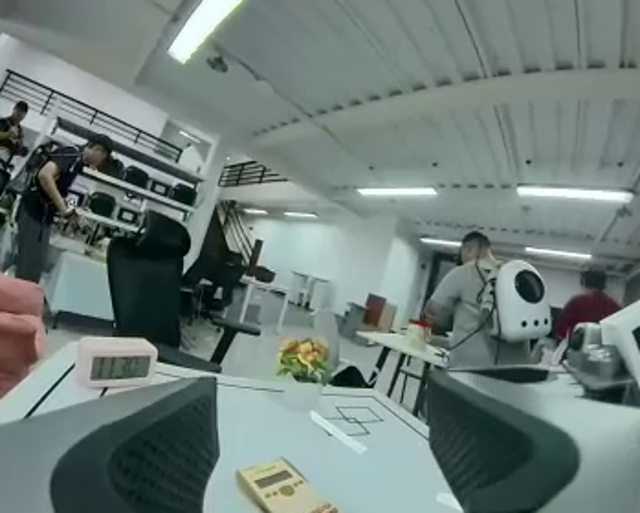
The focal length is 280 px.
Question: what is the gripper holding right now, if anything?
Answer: nothing, it's empty

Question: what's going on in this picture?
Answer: a gripper is over a white table with a few small items on it, in a big workshop-like room where several people are standing around.

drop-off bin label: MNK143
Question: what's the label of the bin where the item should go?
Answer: MNK143

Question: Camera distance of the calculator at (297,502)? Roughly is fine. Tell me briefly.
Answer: In camera coordinates, the calculator at (297,502) has a depth of 0.3 metres.

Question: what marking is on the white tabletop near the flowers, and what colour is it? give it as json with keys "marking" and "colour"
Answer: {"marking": "overlapping outlined diamond shapes", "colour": "black"}

